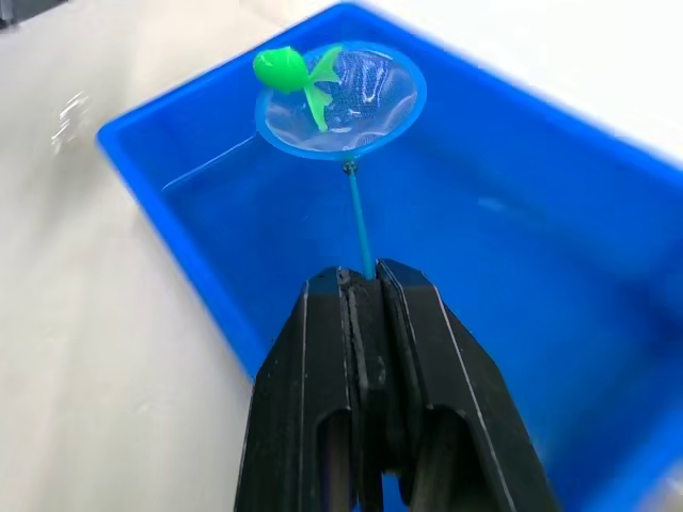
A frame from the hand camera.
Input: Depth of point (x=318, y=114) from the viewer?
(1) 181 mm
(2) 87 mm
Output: (1) 181 mm
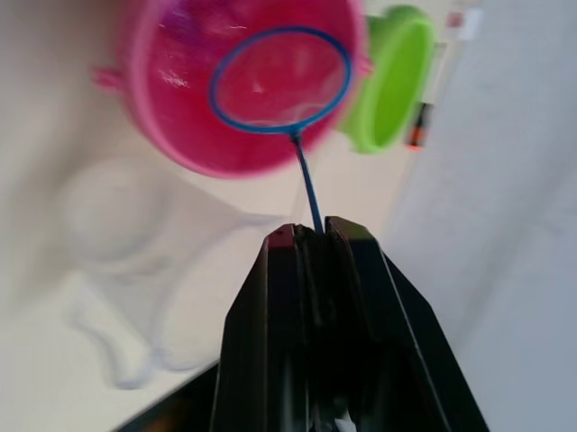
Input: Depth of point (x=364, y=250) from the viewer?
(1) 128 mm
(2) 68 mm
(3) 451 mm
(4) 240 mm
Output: (2) 68 mm
